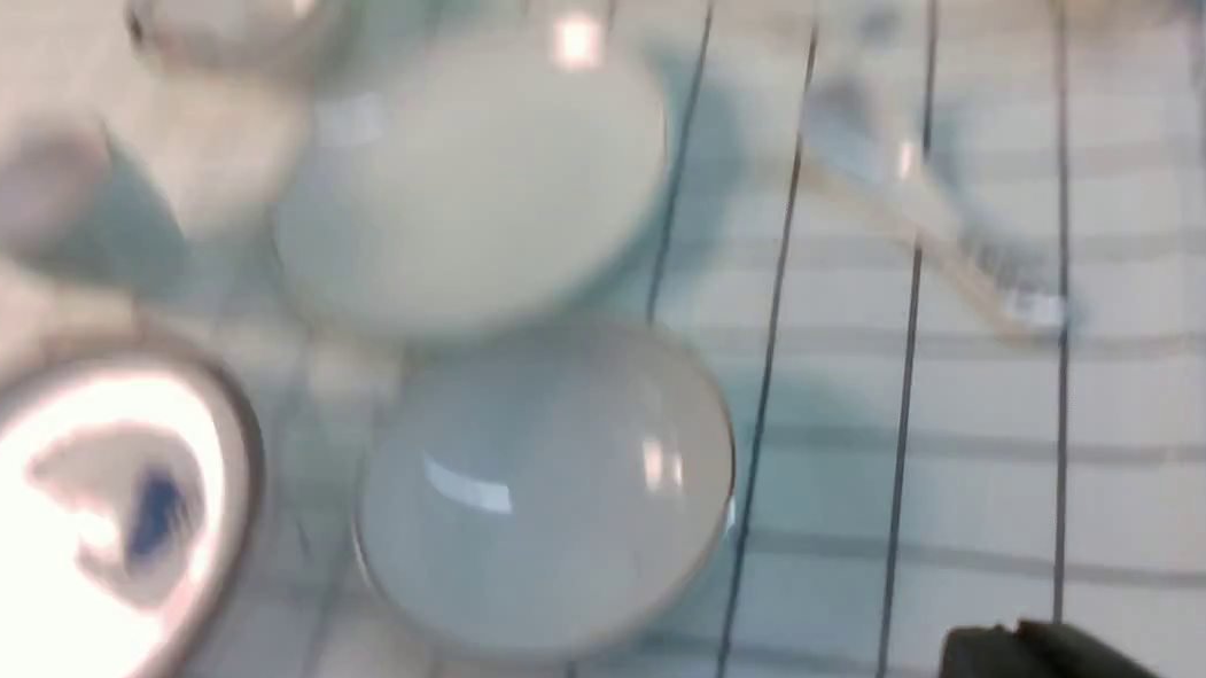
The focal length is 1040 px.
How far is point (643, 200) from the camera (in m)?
0.40
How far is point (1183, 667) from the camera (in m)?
0.29
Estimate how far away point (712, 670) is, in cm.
32.7
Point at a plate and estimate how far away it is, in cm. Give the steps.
Location: (473, 196)
Endpoints: (275, 225), (665, 147)
Apparent size = √((665 − 275)² + (225 − 147)²) = 398 px
Real size ≈ 16.8 cm
Depth = focal length × real size / apparent size = 1040 × 16.8 / 398 = 43.9 cm
